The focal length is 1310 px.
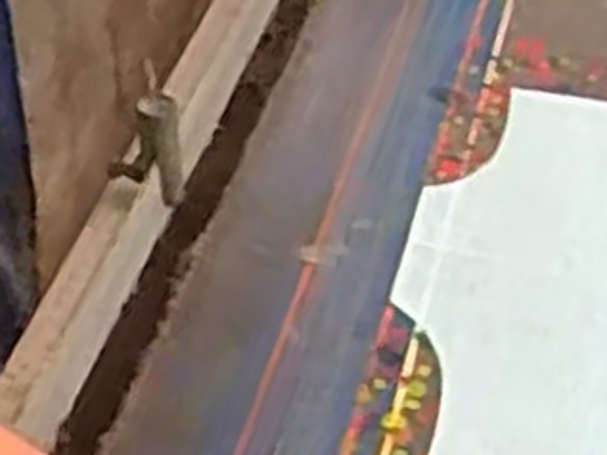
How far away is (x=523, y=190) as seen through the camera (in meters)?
0.72

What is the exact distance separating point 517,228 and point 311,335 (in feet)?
0.44

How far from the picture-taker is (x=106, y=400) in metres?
0.62

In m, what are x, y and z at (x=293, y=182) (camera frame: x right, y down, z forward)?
(-0.005, -0.025, 0.722)

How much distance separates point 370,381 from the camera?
61.3 cm

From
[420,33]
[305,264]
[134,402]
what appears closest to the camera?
[134,402]

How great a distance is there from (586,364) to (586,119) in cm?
20.5

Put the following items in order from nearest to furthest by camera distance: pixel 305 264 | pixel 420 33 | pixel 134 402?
pixel 134 402
pixel 305 264
pixel 420 33

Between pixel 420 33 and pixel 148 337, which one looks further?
pixel 420 33

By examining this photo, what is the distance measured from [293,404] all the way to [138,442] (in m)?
0.07

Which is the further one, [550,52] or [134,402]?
[550,52]

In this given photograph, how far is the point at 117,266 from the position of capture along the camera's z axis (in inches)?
25.59

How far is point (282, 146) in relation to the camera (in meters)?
0.75

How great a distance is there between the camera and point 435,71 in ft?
2.60

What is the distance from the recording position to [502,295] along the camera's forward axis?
2.155 ft

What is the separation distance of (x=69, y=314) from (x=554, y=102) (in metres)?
0.33

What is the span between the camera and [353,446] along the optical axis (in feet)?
1.92

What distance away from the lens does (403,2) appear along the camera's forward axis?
82.7 cm

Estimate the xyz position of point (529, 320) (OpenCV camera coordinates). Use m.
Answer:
(0.111, 0.046, 0.646)

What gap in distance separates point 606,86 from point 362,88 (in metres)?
0.15

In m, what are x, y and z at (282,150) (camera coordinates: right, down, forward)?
(-0.012, -0.044, 0.746)

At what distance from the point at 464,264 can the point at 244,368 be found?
0.429 feet

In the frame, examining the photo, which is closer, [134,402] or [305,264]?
[134,402]
